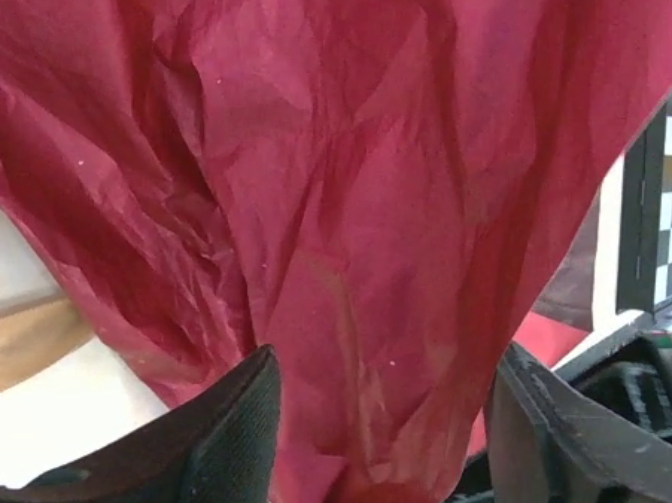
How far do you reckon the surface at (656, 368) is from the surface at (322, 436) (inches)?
~3.7 in
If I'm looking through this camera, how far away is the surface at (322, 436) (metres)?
~0.186 m
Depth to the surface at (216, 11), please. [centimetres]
~18.7 cm
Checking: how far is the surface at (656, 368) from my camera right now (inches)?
~6.6 in
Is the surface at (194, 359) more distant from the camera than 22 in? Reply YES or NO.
NO
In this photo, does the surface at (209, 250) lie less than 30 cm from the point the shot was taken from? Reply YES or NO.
YES
